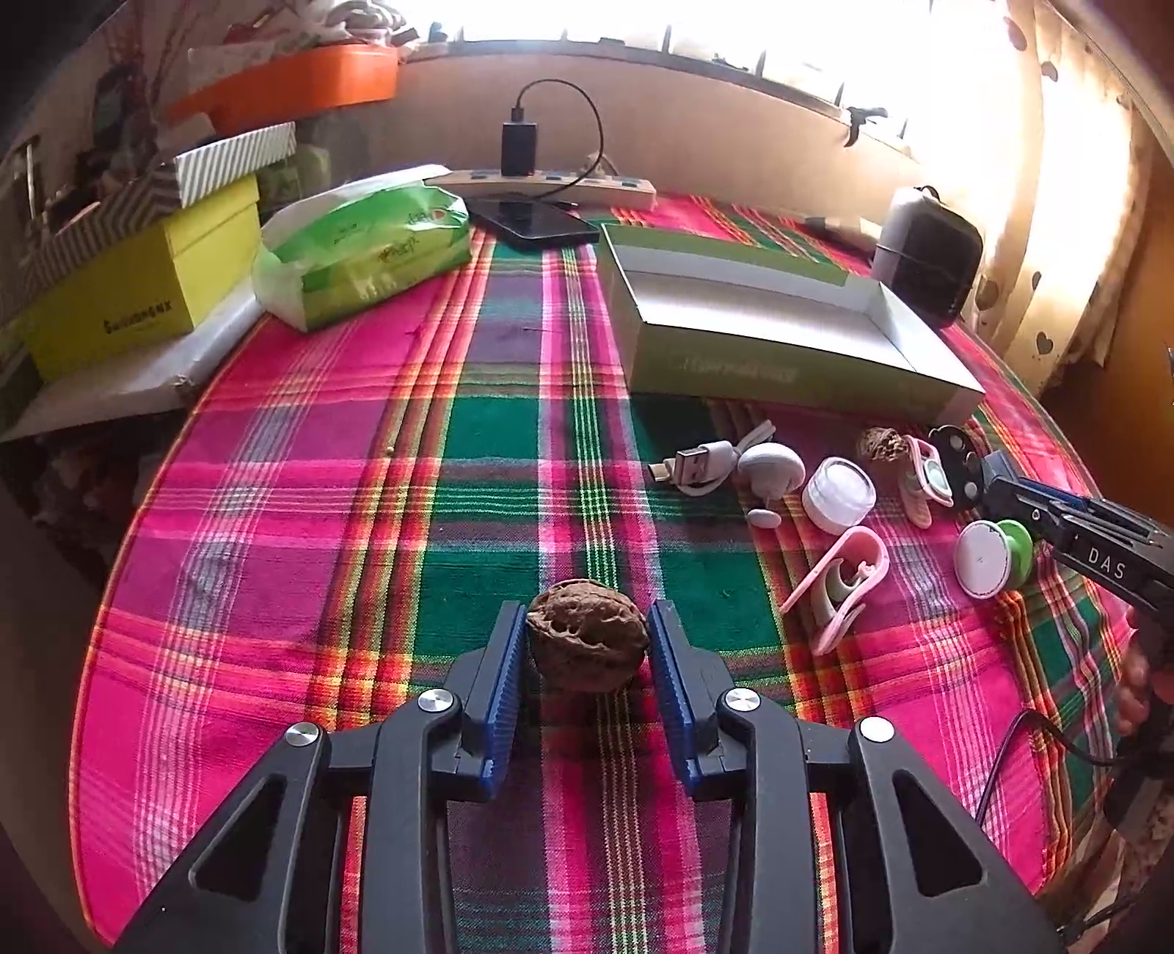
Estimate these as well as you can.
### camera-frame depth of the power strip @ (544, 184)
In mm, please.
Depth: 396 millimetres.

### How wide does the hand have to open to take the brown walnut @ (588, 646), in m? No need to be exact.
Around 0.03 metres across.

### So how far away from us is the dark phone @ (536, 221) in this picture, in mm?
Close to 327 millimetres.

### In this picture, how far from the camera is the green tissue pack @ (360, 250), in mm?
About 214 millimetres from the camera.

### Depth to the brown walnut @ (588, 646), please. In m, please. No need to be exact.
Around 0.10 metres.

